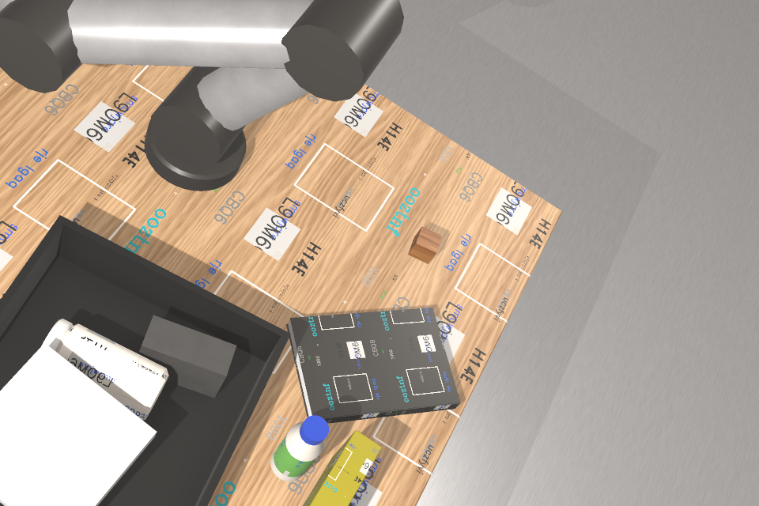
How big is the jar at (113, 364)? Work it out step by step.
True size ≈ 13.8 cm
Opposite edges: (57, 322), (157, 396)
Apparent size = √((157 - 57)² + (396 - 322)²) = 124 px
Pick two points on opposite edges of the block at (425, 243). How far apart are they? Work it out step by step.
True size ≈ 4.3 cm
Opposite edges: (418, 259), (431, 231)
Apparent size = √((431 - 418)² + (259 - 231)²) = 31 px
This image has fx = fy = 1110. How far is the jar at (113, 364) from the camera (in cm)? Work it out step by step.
Depth = focal length · true size / apparent size = 1110 · 13.8 / 124 = 123.5 cm
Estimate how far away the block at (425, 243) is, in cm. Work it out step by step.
Depth = focal length · true size / apparent size = 1110 · 4.3 / 31 = 154.0 cm
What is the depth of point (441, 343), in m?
1.440
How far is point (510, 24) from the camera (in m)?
2.975
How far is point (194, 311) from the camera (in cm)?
132.7
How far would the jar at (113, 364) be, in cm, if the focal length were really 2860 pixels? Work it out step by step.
Depth = focal length · true size / apparent size = 2860 · 13.8 / 124 = 318.3 cm
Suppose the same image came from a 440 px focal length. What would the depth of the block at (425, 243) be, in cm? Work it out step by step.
Depth = focal length · true size / apparent size = 440 · 4.3 / 31 = 61.0 cm
